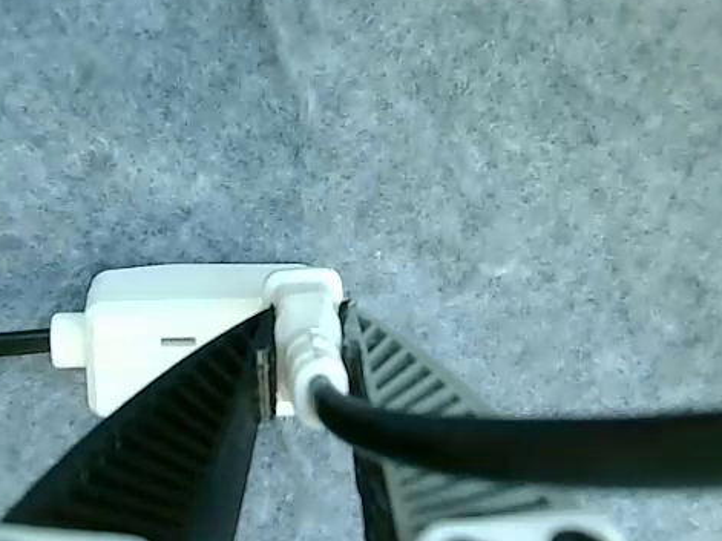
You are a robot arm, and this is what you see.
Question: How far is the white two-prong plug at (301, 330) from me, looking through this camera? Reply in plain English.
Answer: About 121 mm.

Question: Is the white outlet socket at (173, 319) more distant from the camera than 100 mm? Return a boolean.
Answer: true

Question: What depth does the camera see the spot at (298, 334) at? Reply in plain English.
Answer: It's roughly 120 mm from the lens.

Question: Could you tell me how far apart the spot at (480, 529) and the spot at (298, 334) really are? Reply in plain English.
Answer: I'd say 51 mm.

